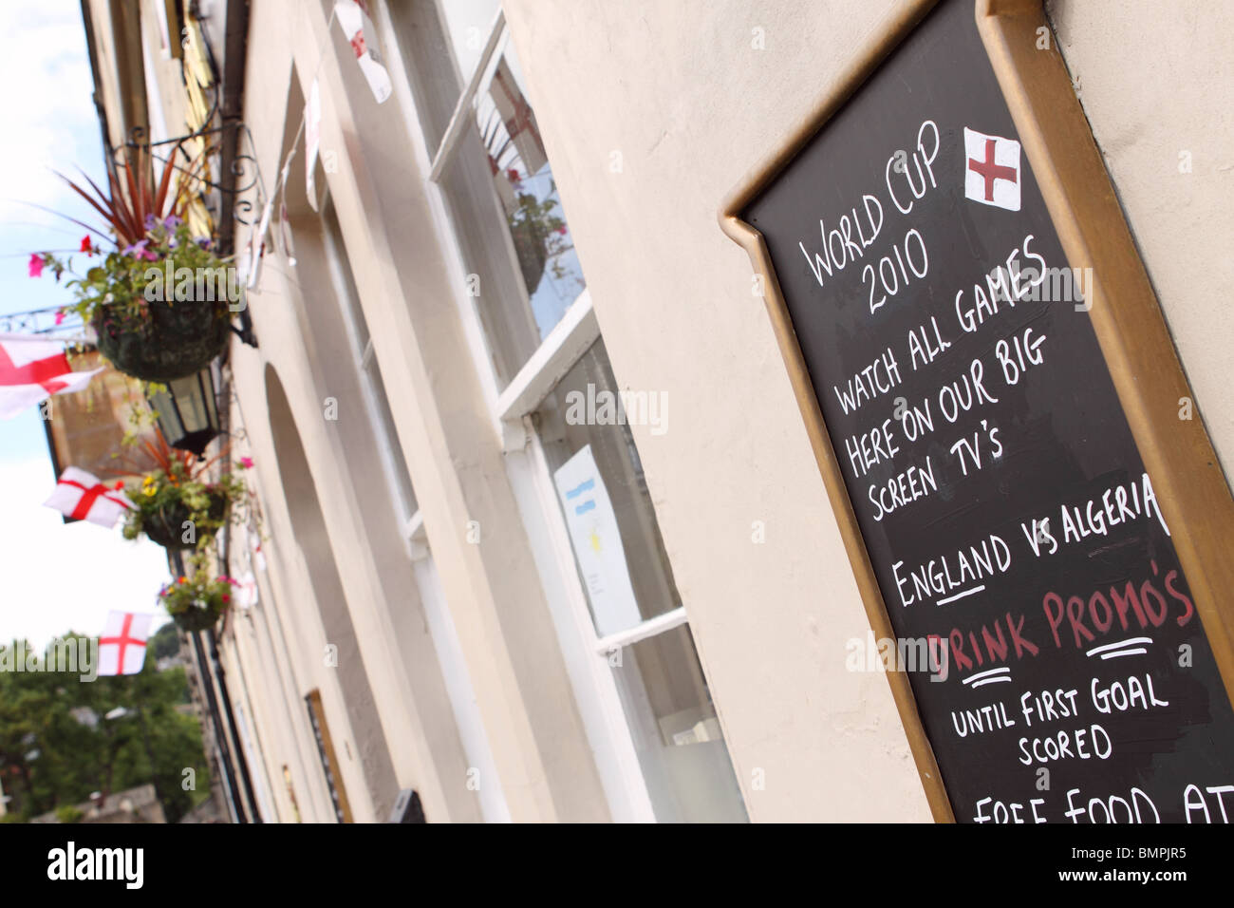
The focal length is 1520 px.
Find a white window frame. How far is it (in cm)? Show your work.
Position in the image: (416, 540)
Edges: (327, 194), (500, 822)
Size in the image = sqrt((500 - 327)^2 + (822 - 194)^2) = 651 px
Real size ≈ 164.7 cm
Depth = focal length * real size / size in the image = 1520 * 164.7 / 651 = 384.6 cm
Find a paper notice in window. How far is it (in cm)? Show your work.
Position in the image: (597, 543)
Edges: (575, 455), (620, 628)
Size in the image = sqrt((620 - 575)^2 + (628 - 455)^2) = 179 px
Real size ≈ 32.7 cm
Depth = focal length * real size / size in the image = 1520 * 32.7 / 179 = 277.7 cm
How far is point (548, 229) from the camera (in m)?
2.74
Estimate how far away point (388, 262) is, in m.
3.11
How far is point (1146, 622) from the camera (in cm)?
179.7
